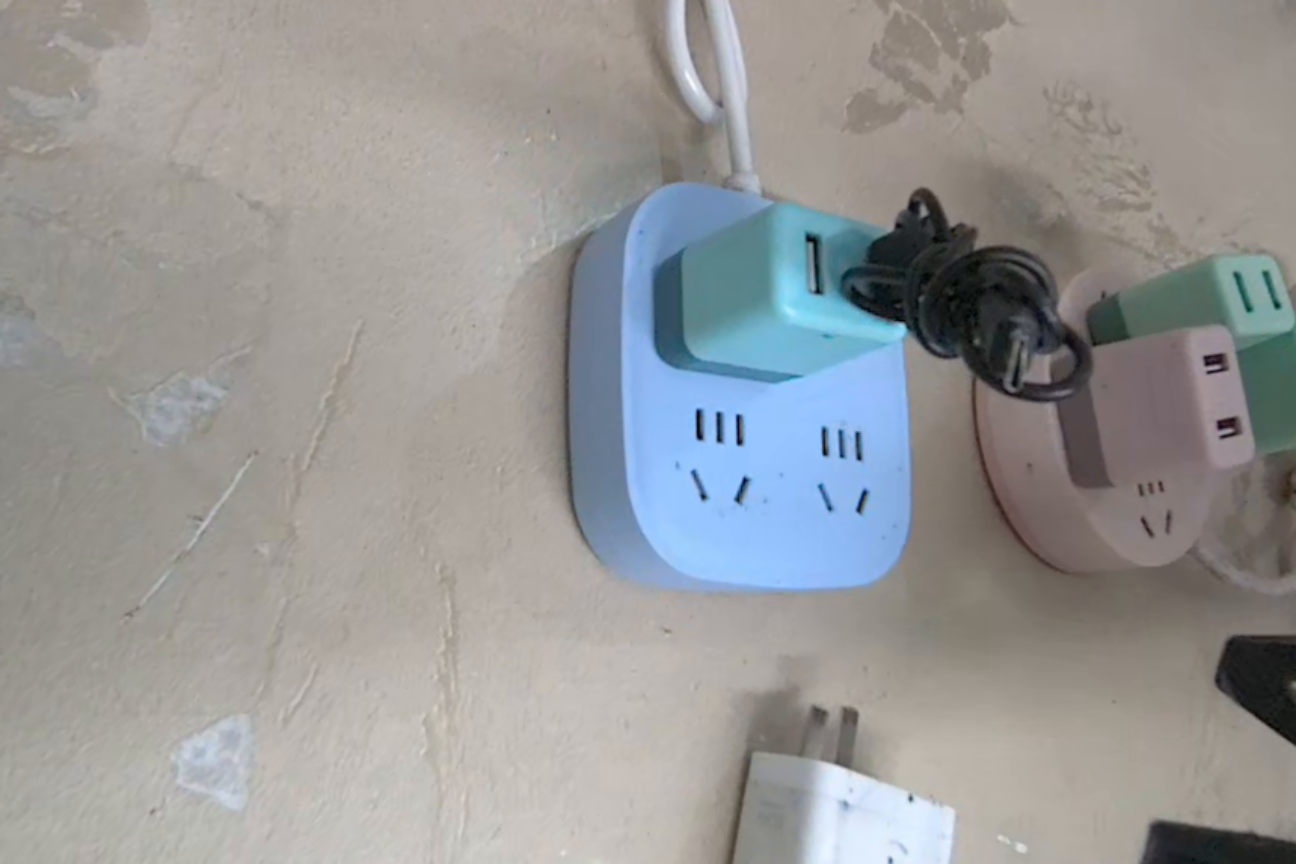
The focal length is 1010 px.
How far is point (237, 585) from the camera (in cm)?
21.3
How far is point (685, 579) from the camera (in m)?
0.251
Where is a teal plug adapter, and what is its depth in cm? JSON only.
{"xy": [1230, 293], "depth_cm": 33.1}
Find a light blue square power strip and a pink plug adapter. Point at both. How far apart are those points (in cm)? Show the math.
Light blue square power strip: at (737, 481), depth ≈ 25.6 cm
Pink plug adapter: at (1109, 469), depth ≈ 35.2 cm
Offset in the image plane ≈ 14.3 cm
Depth offset = 35.2 - 25.6 = 9.6 cm
Total distance = √(offset in the image plane² + depth offset²) = √(14.3² + 9.6²) = 17.2 cm
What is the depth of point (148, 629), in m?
0.203
